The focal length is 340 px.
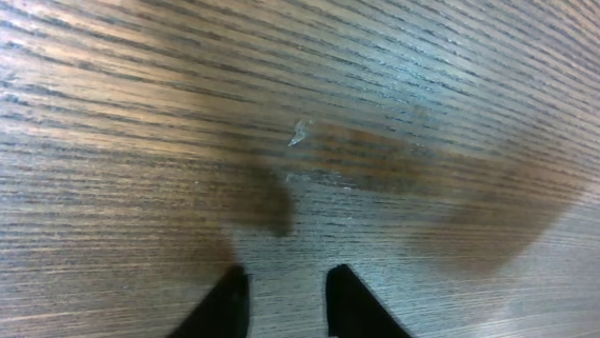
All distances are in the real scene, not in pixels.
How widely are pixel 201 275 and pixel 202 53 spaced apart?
0.060 m

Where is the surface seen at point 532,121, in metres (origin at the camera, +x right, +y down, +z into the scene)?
(0.085, -0.017, 0.126)

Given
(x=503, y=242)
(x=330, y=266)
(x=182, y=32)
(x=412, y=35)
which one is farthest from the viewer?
(x=503, y=242)

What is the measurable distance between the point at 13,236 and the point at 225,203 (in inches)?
1.77

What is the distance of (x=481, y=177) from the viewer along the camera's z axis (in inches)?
5.07

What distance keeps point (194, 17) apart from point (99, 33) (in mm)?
17

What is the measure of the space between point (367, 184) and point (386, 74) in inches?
1.33

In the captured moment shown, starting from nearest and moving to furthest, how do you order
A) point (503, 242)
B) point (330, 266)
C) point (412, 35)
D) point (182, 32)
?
1. point (182, 32)
2. point (412, 35)
3. point (330, 266)
4. point (503, 242)

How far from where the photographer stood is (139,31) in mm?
62

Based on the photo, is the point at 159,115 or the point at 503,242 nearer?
the point at 159,115

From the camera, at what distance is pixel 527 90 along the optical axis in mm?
117

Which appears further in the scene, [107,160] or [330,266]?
[330,266]

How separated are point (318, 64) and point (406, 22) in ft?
0.085

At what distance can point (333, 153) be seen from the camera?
0.094 meters

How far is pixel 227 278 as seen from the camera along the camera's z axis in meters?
0.083

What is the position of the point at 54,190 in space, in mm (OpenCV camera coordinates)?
(-51, 4, 69)

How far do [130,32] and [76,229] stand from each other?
45 millimetres

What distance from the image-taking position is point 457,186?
125mm

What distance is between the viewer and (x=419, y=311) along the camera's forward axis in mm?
157

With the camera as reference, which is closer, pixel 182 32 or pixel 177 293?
pixel 182 32

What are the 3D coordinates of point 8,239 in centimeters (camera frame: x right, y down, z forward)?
(-6.1, 1.5, 7.0)

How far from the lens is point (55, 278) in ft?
0.256

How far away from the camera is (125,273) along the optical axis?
0.085 metres
